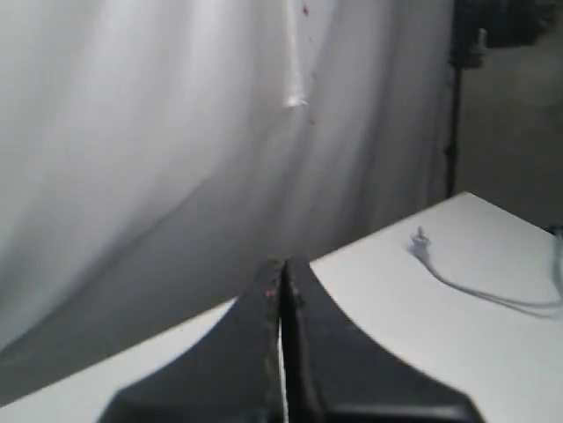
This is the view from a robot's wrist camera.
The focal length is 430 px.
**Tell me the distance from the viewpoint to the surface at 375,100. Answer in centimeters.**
122.1 cm

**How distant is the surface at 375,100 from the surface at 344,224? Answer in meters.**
0.386 m

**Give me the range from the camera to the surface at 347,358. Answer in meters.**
0.069 m

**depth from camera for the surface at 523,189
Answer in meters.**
1.518 m

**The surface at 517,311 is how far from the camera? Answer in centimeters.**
71.4 cm

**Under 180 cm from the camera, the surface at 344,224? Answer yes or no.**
Yes

